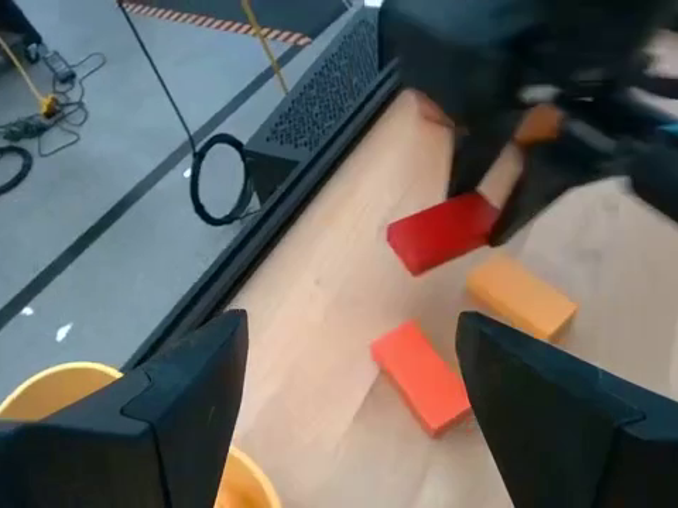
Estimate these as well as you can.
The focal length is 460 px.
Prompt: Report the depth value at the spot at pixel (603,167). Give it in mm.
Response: ~177 millimeters.

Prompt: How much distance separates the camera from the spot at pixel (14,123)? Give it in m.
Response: ~2.016 meters.

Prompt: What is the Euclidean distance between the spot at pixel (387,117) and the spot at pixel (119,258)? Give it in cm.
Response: ~128.9 centimeters.

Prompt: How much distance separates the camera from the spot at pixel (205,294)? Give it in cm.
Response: ~29.9 centimeters.

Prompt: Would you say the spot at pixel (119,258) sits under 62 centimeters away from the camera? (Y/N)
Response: N.

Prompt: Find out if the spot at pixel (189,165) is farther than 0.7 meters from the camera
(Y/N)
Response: Y.

